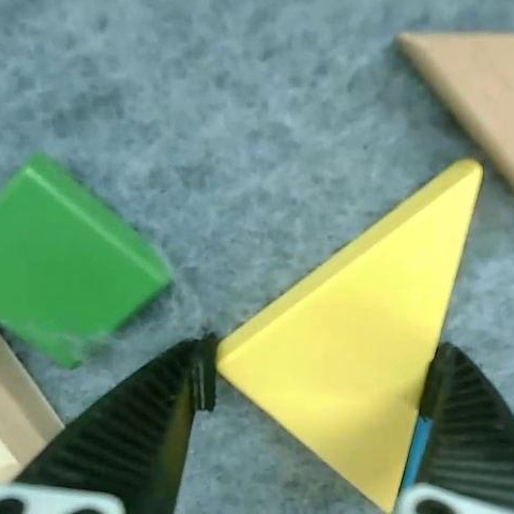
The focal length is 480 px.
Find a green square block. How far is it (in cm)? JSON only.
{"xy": [55, 262], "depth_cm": 9.6}
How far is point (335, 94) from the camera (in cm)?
8.9
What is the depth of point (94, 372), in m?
0.12
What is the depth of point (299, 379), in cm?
11.0
